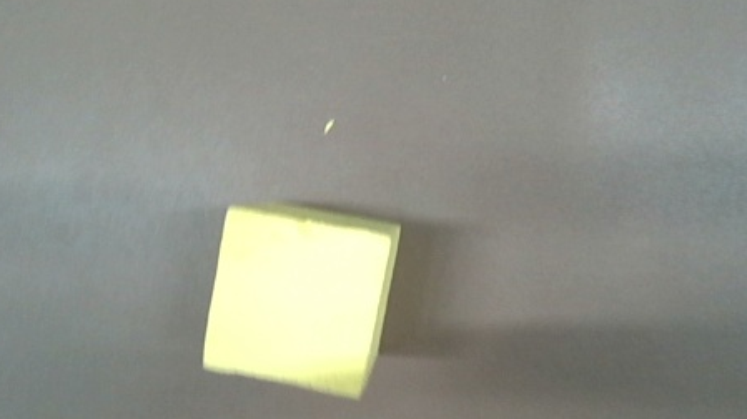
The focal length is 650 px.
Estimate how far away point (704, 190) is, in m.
0.274
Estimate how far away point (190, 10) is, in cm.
28.5
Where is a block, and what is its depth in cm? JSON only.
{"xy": [301, 275], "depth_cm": 22.7}
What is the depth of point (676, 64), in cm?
27.0
